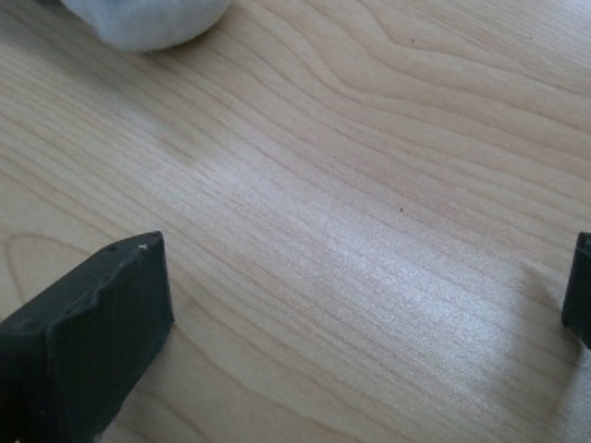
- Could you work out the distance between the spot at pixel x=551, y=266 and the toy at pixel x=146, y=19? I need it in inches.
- Around 5.0 inches, point to point.
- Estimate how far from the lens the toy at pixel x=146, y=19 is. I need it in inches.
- About 4.4 inches.
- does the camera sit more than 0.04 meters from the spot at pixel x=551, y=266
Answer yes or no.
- yes
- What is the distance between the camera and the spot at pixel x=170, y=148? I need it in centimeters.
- Roughly 12.2 centimeters.
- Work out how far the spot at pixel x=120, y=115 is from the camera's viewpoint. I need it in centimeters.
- It's about 12.8 centimeters away.
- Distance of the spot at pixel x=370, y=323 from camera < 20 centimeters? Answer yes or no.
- yes
